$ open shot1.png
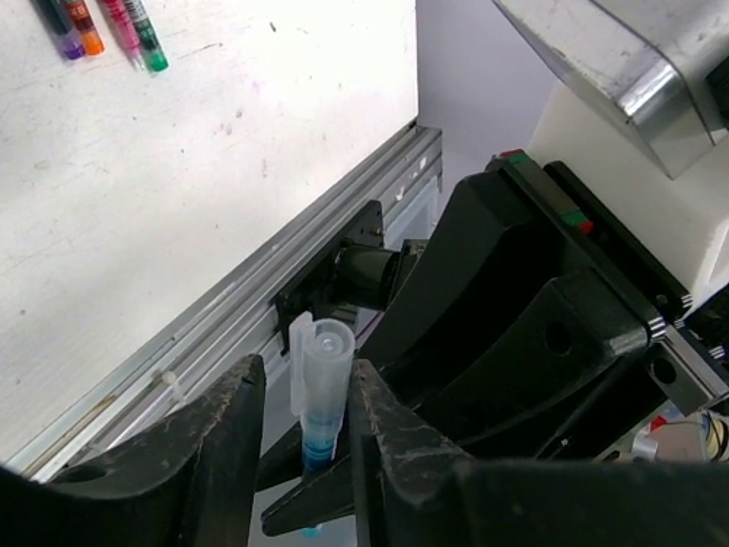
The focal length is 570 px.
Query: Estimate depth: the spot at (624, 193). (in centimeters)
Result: 13.6
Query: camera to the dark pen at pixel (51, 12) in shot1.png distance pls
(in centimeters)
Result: 26.5
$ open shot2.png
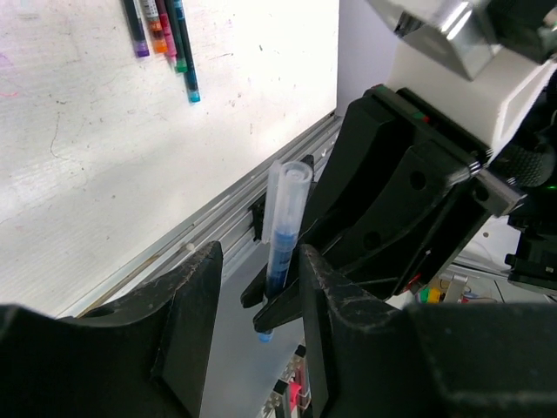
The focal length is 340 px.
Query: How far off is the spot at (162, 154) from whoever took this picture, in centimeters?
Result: 33.7
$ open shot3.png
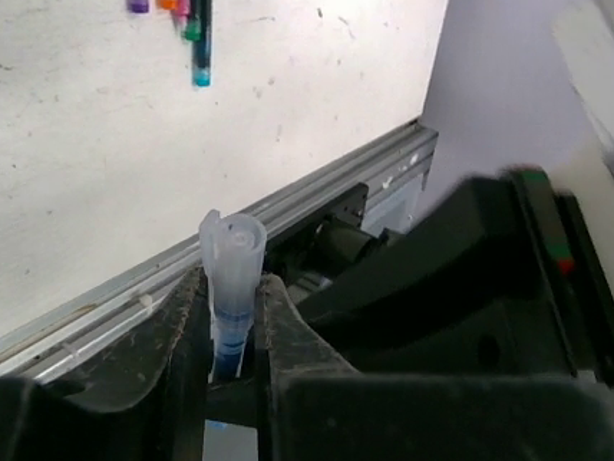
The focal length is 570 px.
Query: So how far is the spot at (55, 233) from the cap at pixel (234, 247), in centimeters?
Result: 23.4
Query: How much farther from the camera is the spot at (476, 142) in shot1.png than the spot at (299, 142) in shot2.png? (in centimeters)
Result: 15.6
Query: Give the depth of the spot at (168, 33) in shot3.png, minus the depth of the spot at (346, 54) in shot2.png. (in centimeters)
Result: -35.3
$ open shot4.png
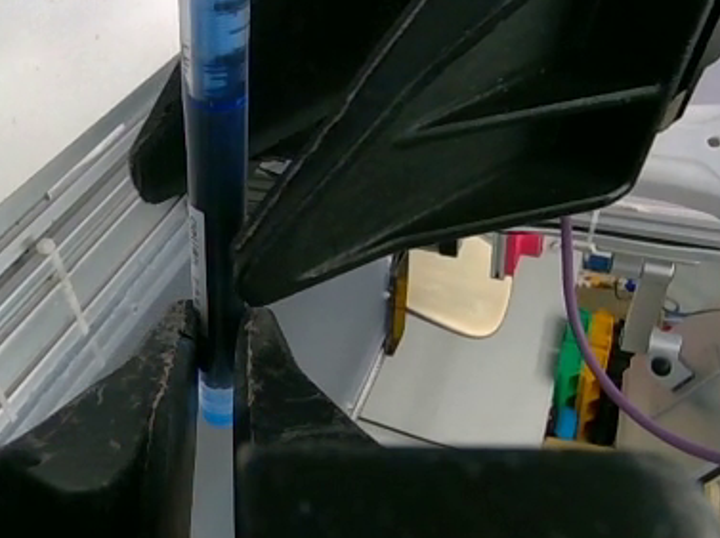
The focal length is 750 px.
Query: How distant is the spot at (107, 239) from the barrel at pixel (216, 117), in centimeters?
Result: 34.2
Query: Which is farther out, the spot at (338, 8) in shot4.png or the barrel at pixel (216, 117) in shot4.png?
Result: spot at (338, 8) in shot4.png
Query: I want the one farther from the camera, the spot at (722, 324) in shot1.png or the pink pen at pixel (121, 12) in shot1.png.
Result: pink pen at pixel (121, 12) in shot1.png
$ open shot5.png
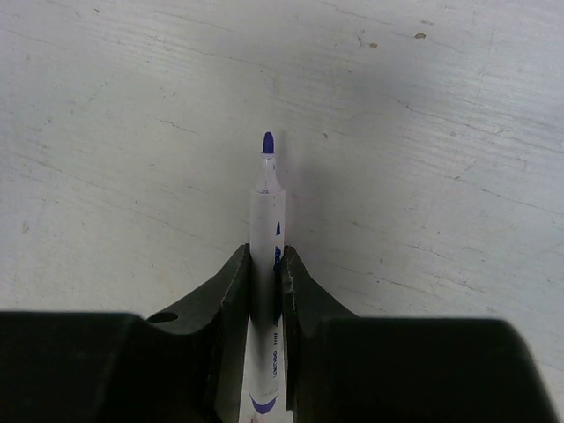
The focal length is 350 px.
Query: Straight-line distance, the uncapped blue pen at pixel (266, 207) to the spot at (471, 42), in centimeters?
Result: 8.7
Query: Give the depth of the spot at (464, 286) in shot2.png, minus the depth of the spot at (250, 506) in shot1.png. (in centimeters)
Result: 68.1
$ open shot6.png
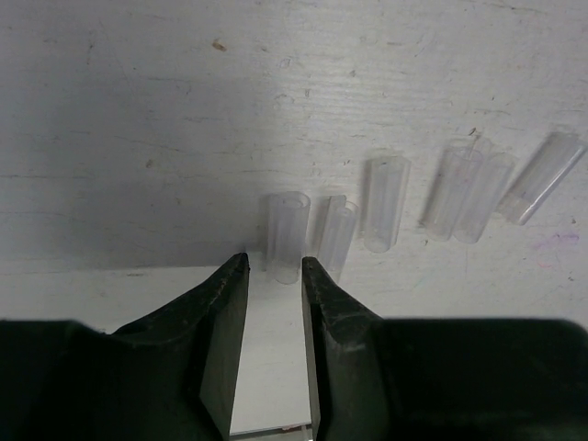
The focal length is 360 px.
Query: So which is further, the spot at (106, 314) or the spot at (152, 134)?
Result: spot at (106, 314)
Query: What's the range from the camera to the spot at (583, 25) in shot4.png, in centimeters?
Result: 13.5
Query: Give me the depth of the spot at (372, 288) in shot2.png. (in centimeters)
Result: 18.1
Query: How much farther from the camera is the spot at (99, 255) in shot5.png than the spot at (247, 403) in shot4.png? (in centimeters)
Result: 8.4
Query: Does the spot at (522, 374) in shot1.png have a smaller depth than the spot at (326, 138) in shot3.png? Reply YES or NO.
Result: YES.
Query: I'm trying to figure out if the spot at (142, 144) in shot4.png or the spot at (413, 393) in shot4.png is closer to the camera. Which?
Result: spot at (142, 144) in shot4.png
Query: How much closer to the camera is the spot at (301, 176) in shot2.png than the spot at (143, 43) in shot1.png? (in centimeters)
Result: 19.6
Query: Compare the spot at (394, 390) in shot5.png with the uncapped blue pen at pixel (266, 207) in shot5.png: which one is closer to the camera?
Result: spot at (394, 390) in shot5.png
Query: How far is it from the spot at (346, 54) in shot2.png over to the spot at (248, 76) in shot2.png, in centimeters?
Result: 34.4
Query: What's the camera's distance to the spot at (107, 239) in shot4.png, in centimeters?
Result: 42.4
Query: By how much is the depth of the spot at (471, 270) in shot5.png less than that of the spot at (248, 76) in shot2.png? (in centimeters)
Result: 29.7
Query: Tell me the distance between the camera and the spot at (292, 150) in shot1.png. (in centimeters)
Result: 48.1
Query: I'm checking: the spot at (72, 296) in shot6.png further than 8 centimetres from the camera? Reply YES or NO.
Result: YES.
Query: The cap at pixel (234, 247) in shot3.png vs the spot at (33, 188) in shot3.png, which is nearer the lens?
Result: cap at pixel (234, 247) in shot3.png
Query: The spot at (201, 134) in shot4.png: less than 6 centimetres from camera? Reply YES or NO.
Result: NO.
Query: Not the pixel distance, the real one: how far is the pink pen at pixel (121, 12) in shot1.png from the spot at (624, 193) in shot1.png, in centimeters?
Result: 27.4
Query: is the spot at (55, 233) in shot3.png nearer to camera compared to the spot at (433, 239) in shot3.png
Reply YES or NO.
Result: NO.
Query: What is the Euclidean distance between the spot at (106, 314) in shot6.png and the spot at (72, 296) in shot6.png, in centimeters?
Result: 1.7
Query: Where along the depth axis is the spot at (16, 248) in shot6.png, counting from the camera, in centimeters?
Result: 12.7
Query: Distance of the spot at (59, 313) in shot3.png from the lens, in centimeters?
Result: 34.7
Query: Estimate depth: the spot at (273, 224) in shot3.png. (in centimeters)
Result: 53.0
